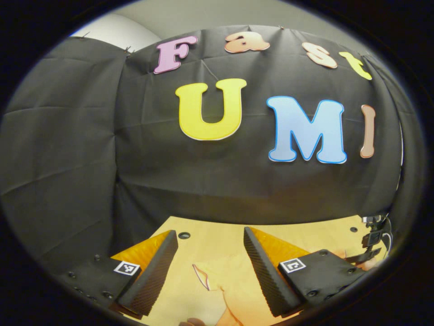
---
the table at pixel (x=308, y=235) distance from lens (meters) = 0.511
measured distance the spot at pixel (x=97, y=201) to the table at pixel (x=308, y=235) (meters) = 1.234
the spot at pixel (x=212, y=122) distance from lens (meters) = 0.722
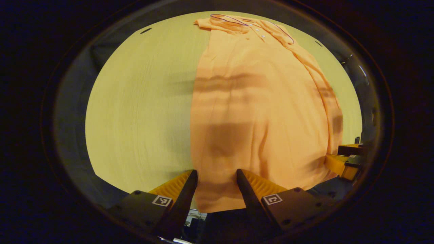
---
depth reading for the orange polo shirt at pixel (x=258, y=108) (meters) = 0.126
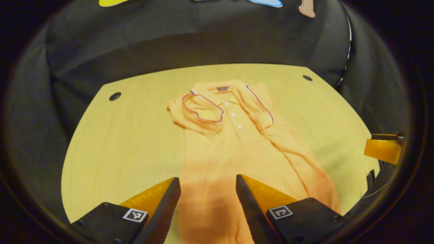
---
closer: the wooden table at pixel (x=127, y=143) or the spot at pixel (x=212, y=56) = wooden table at pixel (x=127, y=143)
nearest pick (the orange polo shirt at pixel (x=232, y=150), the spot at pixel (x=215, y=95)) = orange polo shirt at pixel (x=232, y=150)
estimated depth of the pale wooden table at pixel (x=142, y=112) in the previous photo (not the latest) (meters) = 0.134
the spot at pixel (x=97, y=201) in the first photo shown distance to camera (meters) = 0.666
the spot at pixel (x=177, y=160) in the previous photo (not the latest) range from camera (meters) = 0.122
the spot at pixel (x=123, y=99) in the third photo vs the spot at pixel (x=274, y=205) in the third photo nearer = spot at pixel (x=274, y=205) in the third photo
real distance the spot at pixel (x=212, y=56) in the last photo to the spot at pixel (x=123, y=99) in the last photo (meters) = 0.439
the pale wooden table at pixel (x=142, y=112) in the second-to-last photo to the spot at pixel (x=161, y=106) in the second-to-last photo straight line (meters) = 0.035
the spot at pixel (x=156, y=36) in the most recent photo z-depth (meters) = 0.419
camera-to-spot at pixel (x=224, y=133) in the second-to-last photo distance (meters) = 0.126
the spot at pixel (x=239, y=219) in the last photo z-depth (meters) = 0.159
